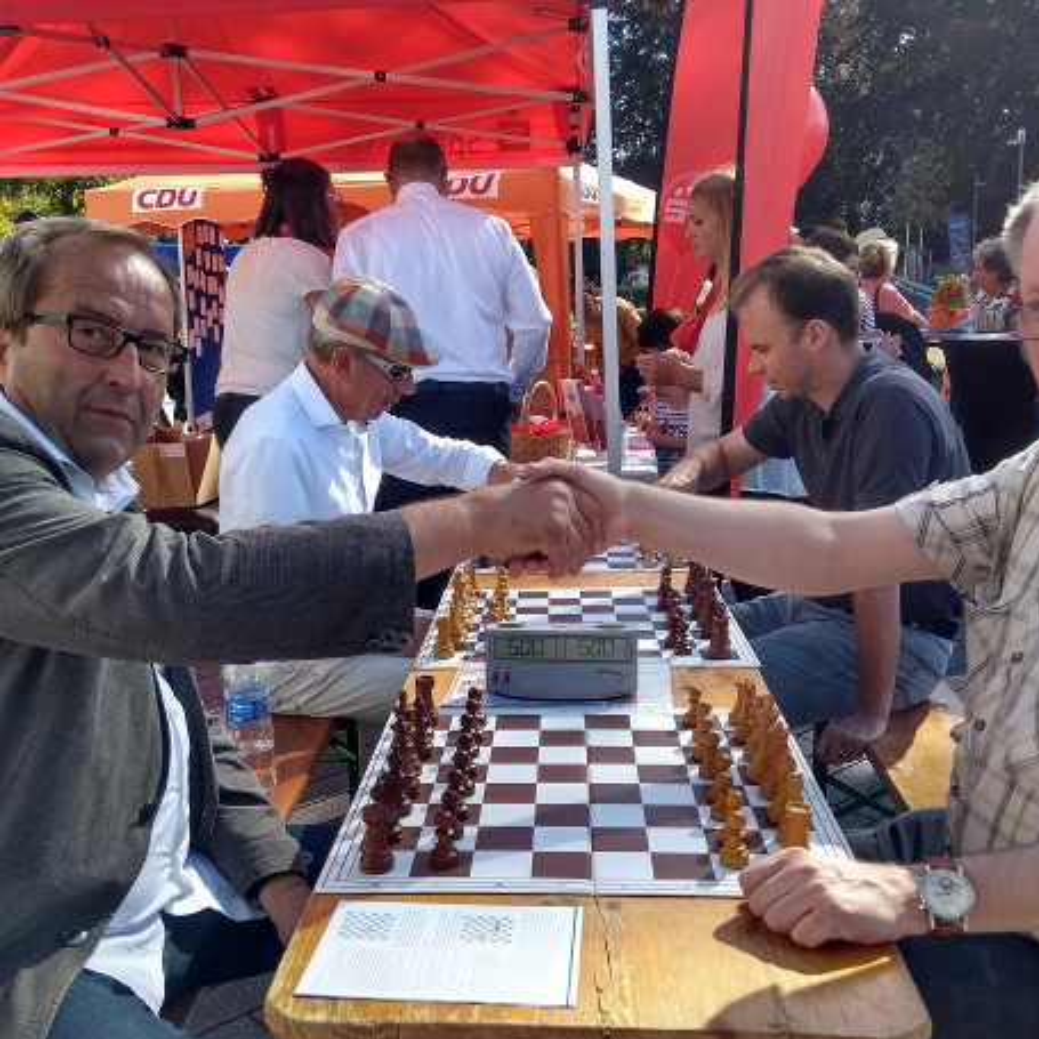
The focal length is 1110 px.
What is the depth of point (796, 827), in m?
1.64
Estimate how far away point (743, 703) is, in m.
2.16
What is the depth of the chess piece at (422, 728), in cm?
203.8
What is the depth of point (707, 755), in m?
1.96
